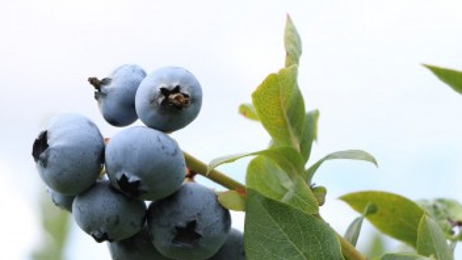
distance from camera to the green stem at (x=211, y=173): 27.6 cm
depth at the blueberry at (x=189, y=223): 26.9 cm
the blueberry cluster depth: 26.6 cm
sensor-to-green leaf at (x=299, y=259) distance: 27.0 cm
the point at (x=294, y=139) z distance from camera: 28.3 cm
the point at (x=143, y=192) z-depth: 27.0 cm
depth to the point at (x=89, y=201): 27.7 cm
